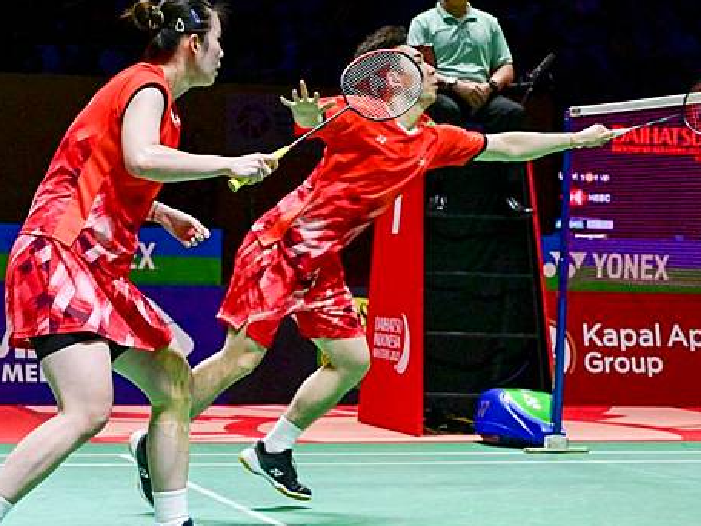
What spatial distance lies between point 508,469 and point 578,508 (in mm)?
1466

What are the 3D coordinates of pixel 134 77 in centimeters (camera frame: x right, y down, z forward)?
(-65, -56, 500)

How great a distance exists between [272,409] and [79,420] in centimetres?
713

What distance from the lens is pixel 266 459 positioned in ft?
22.8

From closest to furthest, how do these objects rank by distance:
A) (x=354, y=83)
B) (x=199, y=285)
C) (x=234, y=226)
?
(x=354, y=83)
(x=199, y=285)
(x=234, y=226)

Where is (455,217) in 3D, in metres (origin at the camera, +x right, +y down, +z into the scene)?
(0.66, -0.28, 10.35)

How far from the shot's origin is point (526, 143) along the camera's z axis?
6895 mm

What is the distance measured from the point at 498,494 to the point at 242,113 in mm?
8157

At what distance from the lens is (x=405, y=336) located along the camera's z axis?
1021 centimetres

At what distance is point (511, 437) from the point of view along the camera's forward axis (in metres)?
9.50

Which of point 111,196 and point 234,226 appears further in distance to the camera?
point 234,226

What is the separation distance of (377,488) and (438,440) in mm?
2351

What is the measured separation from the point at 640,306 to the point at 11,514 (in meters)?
6.92

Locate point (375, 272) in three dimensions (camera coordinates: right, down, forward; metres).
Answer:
(0.16, 0.06, 10.58)

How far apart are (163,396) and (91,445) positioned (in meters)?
4.29

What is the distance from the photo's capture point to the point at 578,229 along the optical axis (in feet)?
44.2

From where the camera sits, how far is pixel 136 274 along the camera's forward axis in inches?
480

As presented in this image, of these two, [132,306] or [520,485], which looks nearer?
[132,306]

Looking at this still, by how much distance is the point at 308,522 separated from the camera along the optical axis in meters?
6.44

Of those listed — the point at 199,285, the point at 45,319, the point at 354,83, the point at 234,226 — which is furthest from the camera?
the point at 234,226

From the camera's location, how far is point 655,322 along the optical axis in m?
12.5

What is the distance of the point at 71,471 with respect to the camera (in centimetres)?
807
